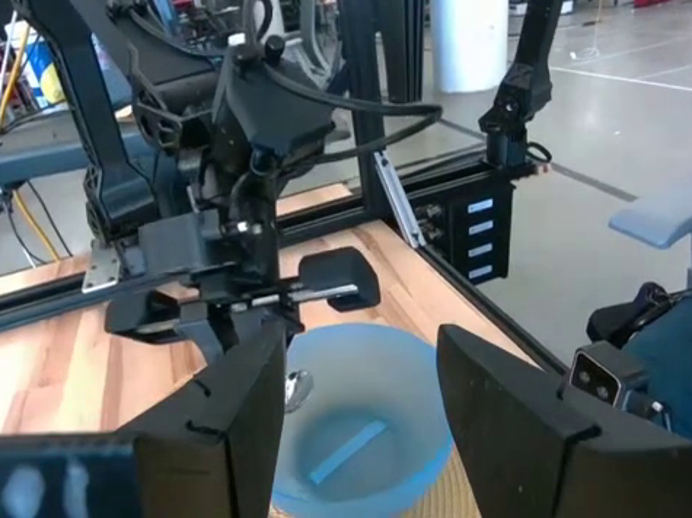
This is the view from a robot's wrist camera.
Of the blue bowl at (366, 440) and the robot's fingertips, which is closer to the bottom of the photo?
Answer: the blue bowl at (366, 440)
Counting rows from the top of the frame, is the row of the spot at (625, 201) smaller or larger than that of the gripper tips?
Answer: smaller
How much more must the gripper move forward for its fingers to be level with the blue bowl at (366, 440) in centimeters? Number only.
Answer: 22.0
